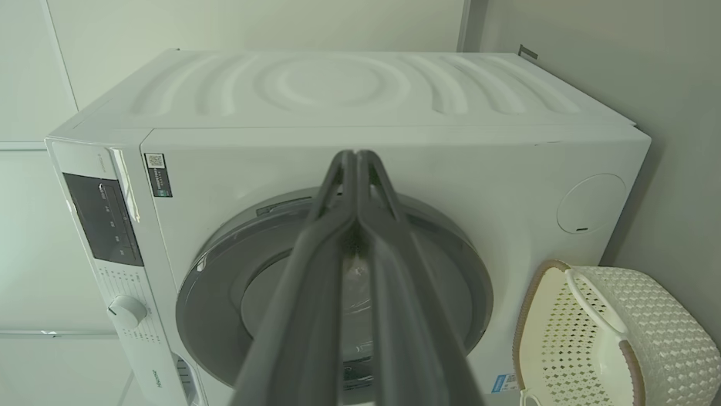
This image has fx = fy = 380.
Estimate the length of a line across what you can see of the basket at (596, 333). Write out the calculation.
True span ≈ 26.4 cm
Endpoints: (516, 333), (706, 333)
Span in pixels = 706 - 516 = 190 px
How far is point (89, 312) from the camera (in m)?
1.482
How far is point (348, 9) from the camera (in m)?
1.044
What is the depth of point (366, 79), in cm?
71.5
